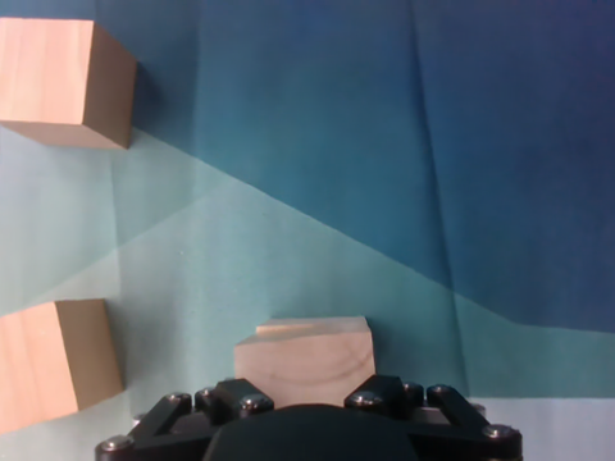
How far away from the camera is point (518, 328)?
34.7 centimetres

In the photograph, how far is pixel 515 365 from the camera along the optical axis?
0.344 m

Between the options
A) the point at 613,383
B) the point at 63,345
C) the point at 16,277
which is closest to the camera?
the point at 63,345

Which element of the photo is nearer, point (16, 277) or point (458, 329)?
point (458, 329)

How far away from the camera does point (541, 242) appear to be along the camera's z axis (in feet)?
1.150

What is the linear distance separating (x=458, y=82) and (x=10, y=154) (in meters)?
0.294

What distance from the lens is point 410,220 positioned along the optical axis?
1.176ft

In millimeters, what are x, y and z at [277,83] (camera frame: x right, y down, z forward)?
(-19, -95, 375)

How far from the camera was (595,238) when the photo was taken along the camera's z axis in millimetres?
348

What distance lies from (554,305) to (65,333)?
280mm

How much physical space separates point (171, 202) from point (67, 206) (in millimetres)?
68

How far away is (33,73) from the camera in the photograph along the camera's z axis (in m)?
0.327

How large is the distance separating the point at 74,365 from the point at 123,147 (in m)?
0.139

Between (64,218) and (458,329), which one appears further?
(64,218)

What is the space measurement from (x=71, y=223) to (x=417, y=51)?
0.814 ft

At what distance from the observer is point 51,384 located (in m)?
0.309

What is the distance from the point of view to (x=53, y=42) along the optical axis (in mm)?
328

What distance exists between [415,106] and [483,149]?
0.164 feet

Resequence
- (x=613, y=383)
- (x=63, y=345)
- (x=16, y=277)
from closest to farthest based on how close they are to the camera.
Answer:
(x=63, y=345) < (x=613, y=383) < (x=16, y=277)

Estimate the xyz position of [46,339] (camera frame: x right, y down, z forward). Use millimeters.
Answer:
(-138, 58, 312)

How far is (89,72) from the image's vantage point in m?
0.325

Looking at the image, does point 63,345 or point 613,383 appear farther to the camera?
point 613,383

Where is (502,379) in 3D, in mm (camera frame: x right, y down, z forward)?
(116, 89, 344)
